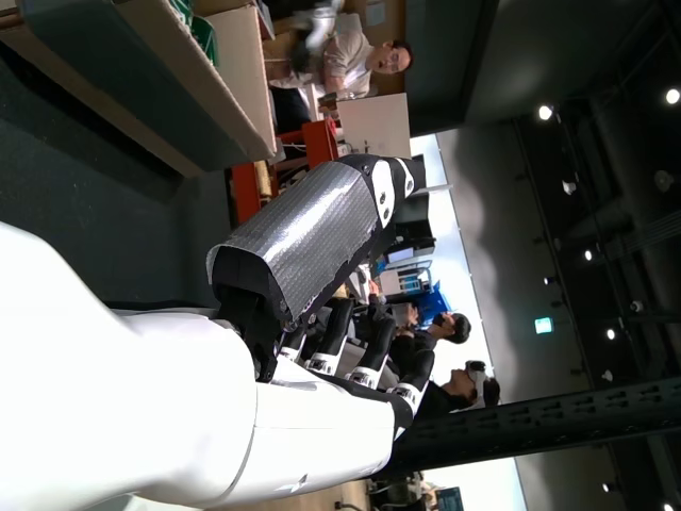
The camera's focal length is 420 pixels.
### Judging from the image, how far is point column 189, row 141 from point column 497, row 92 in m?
5.70 m.

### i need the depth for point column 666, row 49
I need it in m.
4.16 m.

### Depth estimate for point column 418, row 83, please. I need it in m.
5.35 m.

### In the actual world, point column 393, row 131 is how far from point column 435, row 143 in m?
4.03 m.

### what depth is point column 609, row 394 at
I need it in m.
0.38 m.

